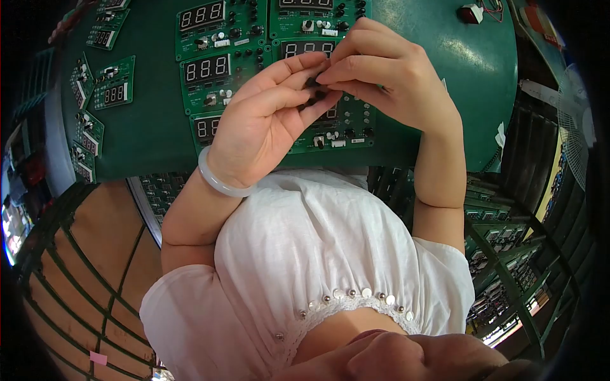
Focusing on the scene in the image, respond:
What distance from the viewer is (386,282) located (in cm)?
18.5

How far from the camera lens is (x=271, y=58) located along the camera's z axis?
0.601 ft

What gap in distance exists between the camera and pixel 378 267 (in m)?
0.189

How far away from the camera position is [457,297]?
15.9 cm

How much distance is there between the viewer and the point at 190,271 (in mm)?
169

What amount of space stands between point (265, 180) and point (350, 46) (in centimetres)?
23.2

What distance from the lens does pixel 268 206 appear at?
0.209 metres

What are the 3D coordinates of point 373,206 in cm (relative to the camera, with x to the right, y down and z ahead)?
(8.6, 1.5, 23.0)

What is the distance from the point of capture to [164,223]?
23.4 cm

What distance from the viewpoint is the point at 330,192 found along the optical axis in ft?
0.766

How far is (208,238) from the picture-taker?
23.7cm

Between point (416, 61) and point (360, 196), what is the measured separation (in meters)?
0.168

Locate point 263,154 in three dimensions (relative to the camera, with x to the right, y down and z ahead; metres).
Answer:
(-0.036, -0.035, 0.170)

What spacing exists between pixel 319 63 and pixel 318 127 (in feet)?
0.306

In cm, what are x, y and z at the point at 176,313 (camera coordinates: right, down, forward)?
(-11.0, 10.4, 12.0)

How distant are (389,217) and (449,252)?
10.6cm

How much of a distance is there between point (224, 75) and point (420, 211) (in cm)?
36.3
